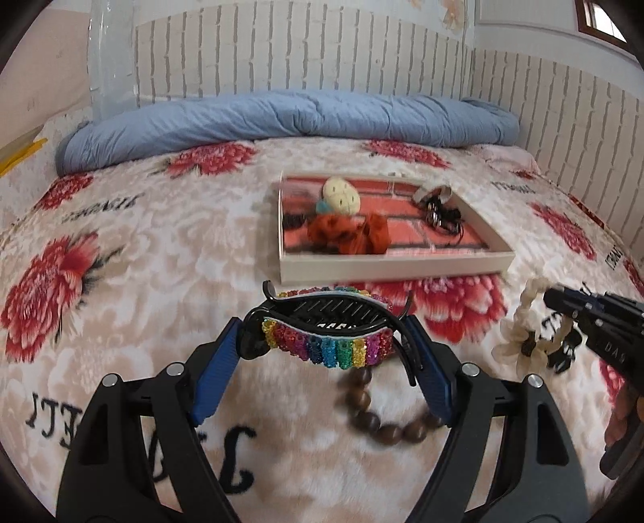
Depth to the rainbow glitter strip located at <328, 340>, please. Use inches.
Approximately 3.6 in
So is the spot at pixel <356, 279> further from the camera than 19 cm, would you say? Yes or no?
Yes
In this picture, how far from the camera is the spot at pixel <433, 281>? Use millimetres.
Approximately 280 mm
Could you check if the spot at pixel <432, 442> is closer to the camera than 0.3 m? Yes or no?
Yes
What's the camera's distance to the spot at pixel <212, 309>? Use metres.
Approximately 0.220 m
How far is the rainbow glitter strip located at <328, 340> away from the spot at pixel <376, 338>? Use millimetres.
Approximately 19 mm
